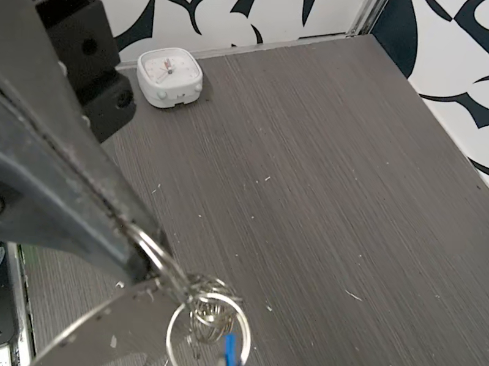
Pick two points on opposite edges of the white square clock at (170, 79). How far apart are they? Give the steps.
True span ~ 9.4 cm
Edges: (163, 48), (176, 104)
Span in the image = sqrt((176 - 163)**2 + (104 - 48)**2) = 57 px
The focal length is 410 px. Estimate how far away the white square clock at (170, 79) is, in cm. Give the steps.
Depth = focal length * true span / span in the image = 410 * 9.4 / 57 = 67.6 cm
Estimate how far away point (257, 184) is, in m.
0.59
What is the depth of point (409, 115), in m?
0.75
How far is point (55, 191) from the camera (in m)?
0.09
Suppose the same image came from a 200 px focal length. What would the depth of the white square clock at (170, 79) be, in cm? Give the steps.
Depth = focal length * true span / span in the image = 200 * 9.4 / 57 = 33.0 cm
